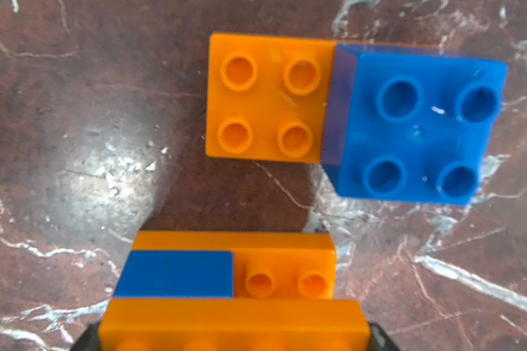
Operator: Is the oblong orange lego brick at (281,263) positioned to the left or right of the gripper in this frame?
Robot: right
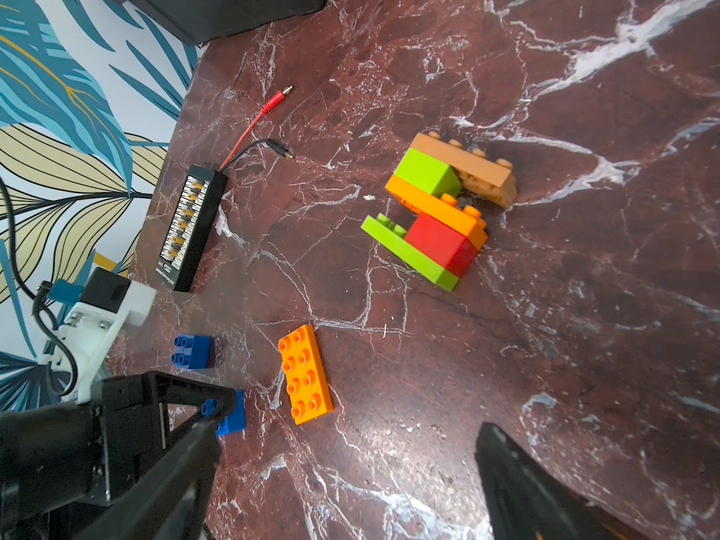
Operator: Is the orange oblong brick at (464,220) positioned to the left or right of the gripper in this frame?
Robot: right
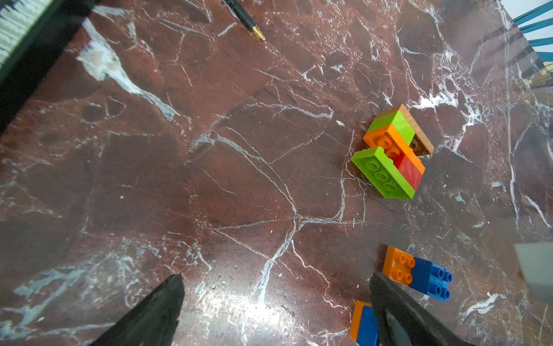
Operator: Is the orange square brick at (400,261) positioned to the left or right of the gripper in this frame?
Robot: right
